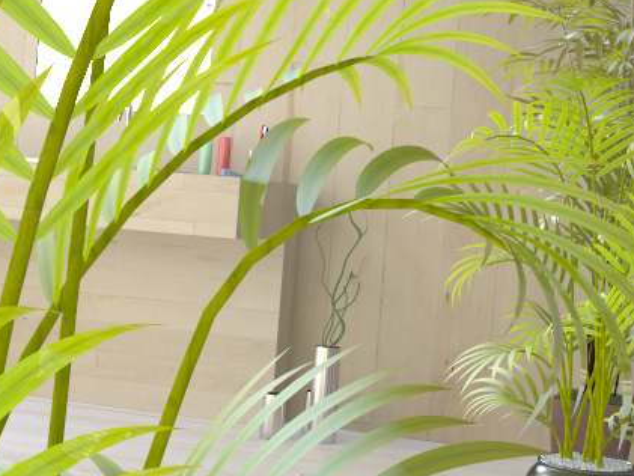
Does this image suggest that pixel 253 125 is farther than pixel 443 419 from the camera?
Yes

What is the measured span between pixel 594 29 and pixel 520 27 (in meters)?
0.49

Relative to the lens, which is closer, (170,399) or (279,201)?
(170,399)

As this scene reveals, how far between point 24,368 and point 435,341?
145 inches

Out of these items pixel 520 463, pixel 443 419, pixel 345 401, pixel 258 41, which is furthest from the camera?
pixel 345 401

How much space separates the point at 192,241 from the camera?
431 centimetres

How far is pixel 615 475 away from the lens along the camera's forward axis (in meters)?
2.75

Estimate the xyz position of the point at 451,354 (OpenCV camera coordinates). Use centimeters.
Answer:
(42, 37, 416)

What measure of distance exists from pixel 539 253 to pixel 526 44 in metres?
0.65

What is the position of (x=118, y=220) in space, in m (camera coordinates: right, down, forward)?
(-0.13, -0.01, 0.85)

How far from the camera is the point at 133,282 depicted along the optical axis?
437 cm

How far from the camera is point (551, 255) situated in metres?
0.81

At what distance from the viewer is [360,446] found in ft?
2.19

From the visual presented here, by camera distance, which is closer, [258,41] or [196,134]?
[258,41]

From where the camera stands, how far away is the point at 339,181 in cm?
428

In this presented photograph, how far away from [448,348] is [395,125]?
72 cm

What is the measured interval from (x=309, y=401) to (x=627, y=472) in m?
1.51

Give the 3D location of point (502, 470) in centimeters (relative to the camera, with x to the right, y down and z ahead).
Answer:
(53, 66, 378)

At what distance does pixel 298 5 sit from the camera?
14.2 ft

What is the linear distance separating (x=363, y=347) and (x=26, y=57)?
1564 millimetres

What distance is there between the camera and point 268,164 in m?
0.81

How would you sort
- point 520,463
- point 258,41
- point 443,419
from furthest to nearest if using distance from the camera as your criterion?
point 520,463 → point 258,41 → point 443,419

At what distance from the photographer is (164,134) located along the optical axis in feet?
2.76
